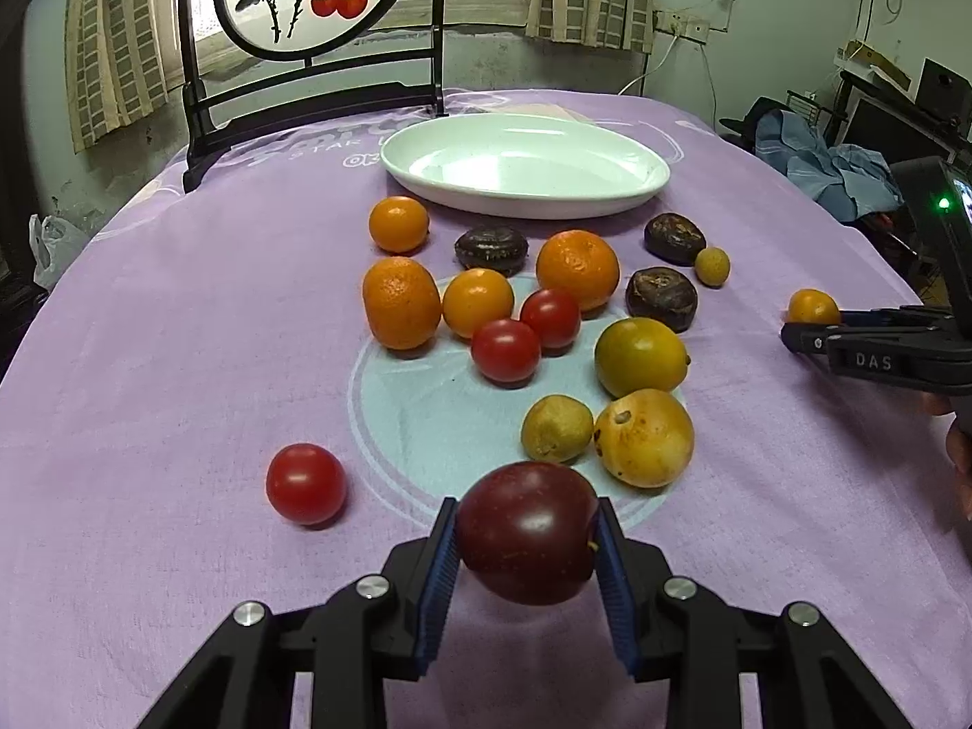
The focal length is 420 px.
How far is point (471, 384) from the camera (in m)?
0.190
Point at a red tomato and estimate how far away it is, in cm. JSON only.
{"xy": [304, 480], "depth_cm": 12.8}
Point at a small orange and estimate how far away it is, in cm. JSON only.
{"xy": [400, 294], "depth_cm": 17.5}
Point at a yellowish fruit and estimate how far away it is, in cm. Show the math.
Position in the image: (645, 433)
Opposite edges: (601, 459), (691, 421)
Apparent span = sqrt((691 - 601)^2 + (459 - 421)^2) = 98 px
True span: about 3.6 cm
Distance from the camera = focal length * true span / apparent span = 420 * 3.6 / 98 = 15.4 cm
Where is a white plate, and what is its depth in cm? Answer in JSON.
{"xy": [491, 164], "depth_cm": 35.2}
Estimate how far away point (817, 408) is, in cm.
19.5
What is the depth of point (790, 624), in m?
0.060
